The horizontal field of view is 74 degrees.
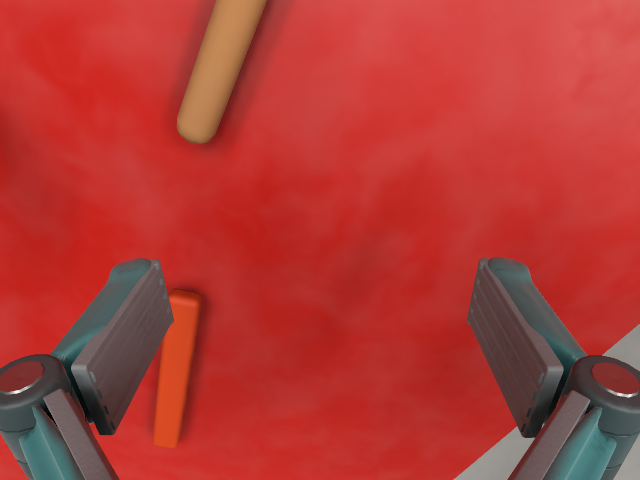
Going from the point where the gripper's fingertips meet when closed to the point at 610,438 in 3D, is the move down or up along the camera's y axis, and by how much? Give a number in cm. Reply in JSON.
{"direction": "down", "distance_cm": 2.4}

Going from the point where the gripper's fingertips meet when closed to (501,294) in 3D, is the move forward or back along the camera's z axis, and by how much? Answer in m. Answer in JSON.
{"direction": "back", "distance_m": 0.023}

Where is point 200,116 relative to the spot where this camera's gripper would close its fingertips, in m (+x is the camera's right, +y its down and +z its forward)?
(-0.063, -0.081, 0.091)

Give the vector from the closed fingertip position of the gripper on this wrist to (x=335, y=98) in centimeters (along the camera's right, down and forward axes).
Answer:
(0.9, -9.6, 10.6)

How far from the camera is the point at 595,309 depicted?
0.32 m

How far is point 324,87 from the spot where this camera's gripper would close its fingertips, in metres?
0.14

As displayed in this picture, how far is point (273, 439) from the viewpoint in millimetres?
403

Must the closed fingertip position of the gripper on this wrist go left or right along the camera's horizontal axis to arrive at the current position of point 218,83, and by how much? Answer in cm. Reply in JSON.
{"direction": "left", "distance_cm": 5.2}

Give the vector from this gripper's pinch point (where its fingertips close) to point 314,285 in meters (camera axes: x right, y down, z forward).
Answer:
(-0.004, 0.018, 0.174)

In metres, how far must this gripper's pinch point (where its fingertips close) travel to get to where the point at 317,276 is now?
0.17

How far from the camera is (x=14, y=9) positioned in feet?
0.72

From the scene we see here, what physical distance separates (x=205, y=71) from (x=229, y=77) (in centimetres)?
1.2

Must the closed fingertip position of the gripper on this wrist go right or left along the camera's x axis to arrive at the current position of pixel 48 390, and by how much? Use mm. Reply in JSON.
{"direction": "left", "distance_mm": 55}

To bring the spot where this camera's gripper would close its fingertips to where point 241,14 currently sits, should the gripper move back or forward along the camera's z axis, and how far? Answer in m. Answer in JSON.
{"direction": "forward", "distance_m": 0.066}

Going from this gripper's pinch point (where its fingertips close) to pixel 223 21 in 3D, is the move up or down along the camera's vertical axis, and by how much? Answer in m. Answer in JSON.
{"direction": "up", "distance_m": 0.120}

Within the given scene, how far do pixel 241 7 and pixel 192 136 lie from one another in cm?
7.0

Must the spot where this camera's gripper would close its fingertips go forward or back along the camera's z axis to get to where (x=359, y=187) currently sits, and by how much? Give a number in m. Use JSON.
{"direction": "forward", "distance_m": 0.134}

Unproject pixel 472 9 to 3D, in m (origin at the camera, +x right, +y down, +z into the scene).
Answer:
(0.078, -0.118, 0.218)

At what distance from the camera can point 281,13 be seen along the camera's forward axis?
22.0 cm
